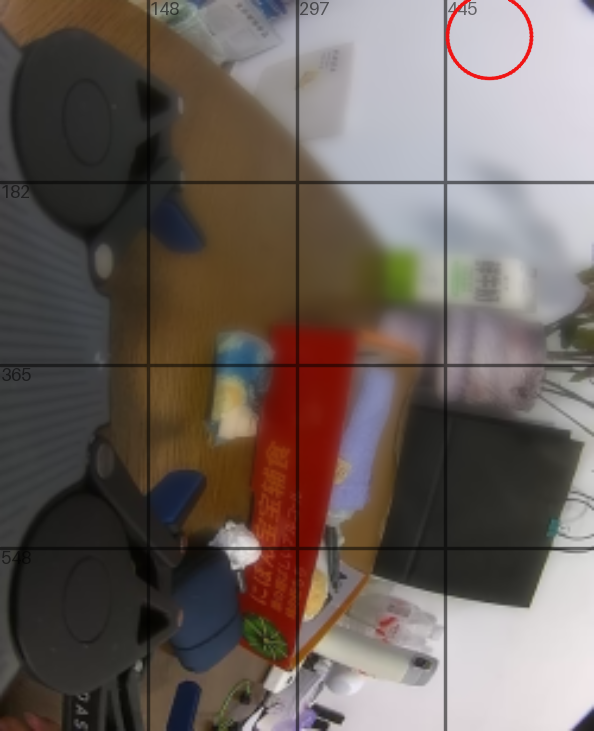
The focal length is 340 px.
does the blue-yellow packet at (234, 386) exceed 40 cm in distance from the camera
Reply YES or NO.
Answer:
NO
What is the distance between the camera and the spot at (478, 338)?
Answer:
I'd estimate 38.5 cm.
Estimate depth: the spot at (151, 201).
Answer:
I'd say 7.5 cm.
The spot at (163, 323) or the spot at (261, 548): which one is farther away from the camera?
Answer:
The spot at (261, 548) is more distant.
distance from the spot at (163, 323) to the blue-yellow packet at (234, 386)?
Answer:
Close to 5.8 cm.
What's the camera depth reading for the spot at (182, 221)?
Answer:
It's about 10.9 cm away.
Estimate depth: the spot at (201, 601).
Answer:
Estimated at 17.7 cm.
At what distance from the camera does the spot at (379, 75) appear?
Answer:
Its depth is about 62.6 cm.
